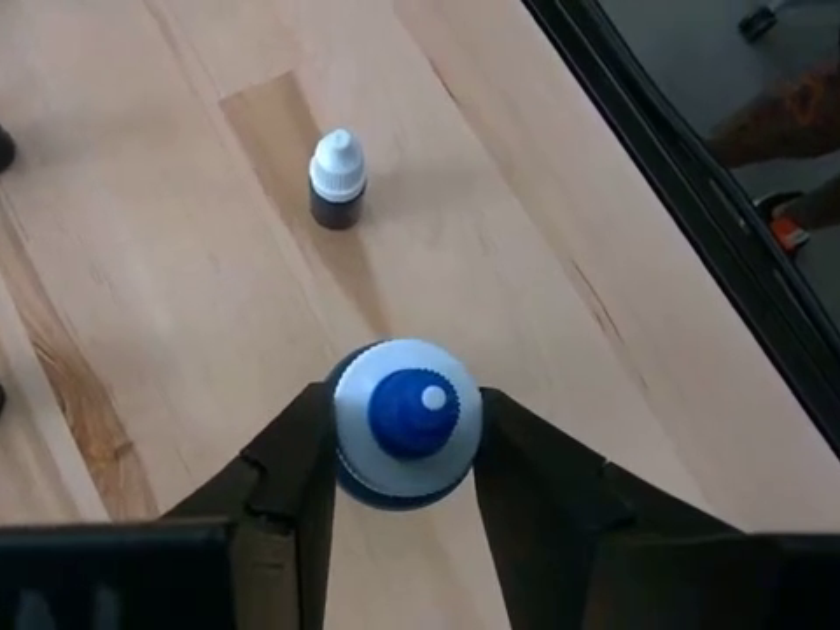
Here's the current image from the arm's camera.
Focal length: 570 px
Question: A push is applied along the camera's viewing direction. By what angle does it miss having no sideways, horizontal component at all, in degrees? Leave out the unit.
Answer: 17

